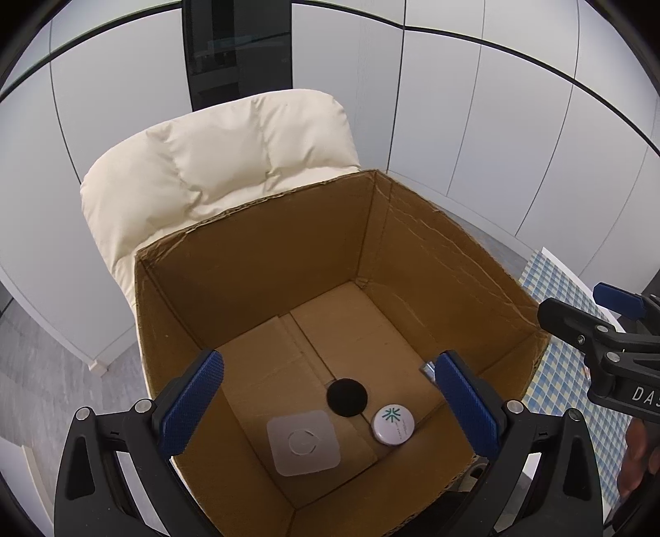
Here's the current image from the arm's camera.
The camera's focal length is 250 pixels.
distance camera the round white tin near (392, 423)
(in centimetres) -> 27.9
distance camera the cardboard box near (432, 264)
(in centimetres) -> 28.8
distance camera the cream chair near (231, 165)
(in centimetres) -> 37.7
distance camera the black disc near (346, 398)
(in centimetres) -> 30.8
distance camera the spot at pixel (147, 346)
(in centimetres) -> 13.8
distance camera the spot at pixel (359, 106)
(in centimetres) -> 98.9
